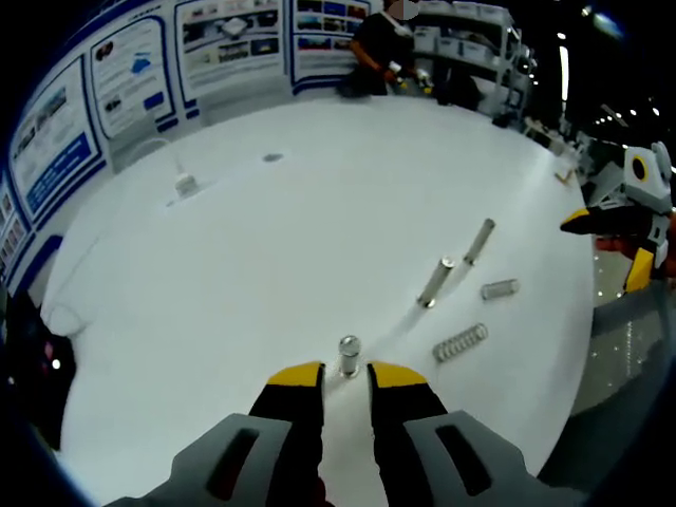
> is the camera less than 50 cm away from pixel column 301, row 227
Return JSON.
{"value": true}
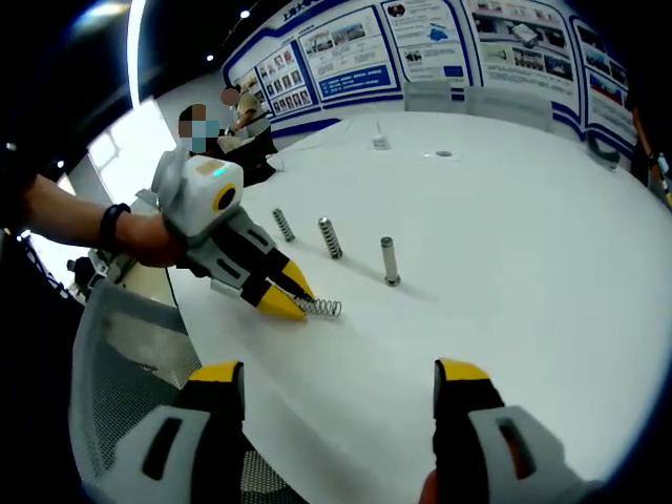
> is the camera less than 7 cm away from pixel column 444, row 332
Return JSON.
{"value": false}
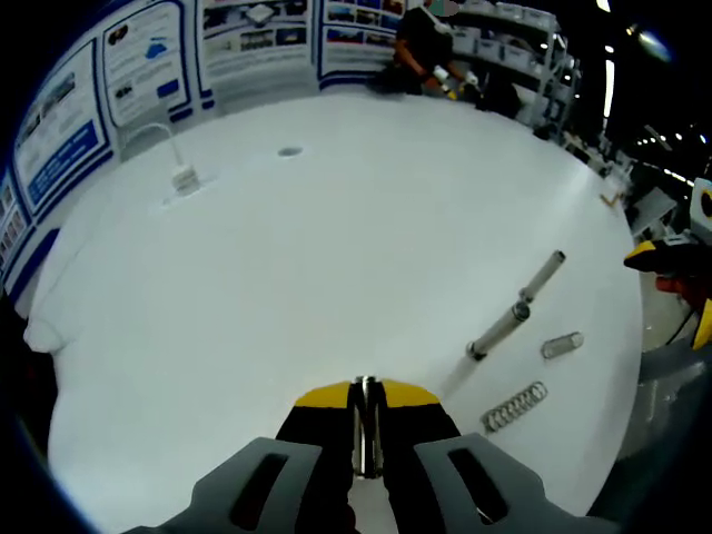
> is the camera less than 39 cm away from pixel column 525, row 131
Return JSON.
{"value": false}
